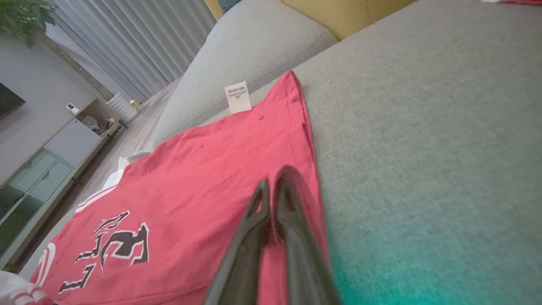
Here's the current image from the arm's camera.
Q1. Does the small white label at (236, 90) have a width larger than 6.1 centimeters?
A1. no

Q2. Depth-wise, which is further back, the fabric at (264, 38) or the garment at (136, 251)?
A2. the fabric

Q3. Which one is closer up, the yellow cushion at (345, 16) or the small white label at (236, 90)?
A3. the small white label

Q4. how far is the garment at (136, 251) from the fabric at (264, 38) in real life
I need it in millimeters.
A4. 577 millimeters

